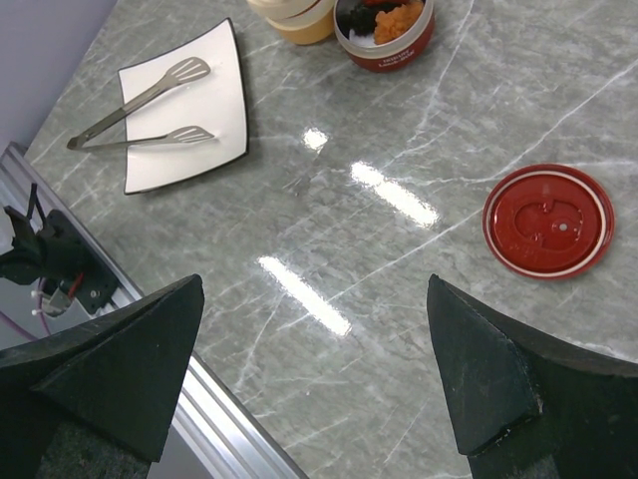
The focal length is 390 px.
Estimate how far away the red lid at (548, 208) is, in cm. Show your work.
Physical size ~ 11.6 cm
Opposite edges: (548, 165), (548, 278)
Size in the image = 278 - 165 = 113 px
Depth = focal length * physical size / size in the image = 390 * 11.6 / 113 = 40.0 cm
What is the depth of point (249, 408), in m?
0.493
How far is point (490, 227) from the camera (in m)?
0.415
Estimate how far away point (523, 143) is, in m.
0.421
